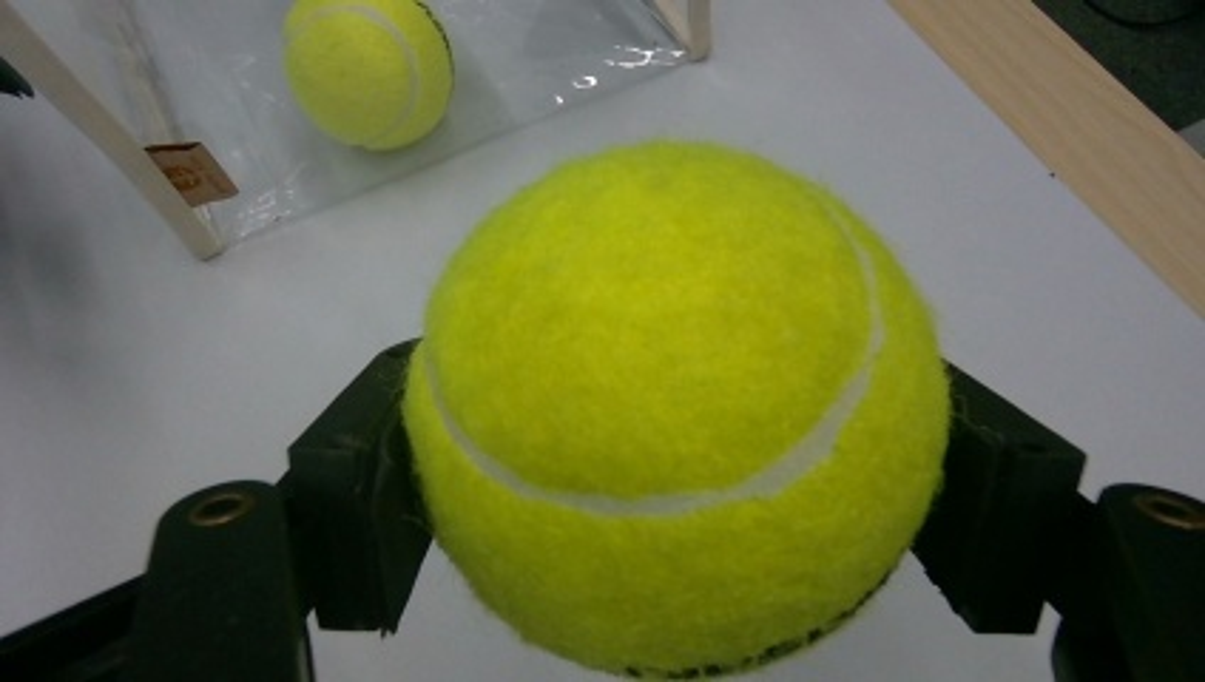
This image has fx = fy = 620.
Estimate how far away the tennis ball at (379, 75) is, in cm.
23.3
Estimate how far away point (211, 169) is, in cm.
22.2
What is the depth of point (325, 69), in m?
0.23
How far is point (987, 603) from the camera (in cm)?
7.0
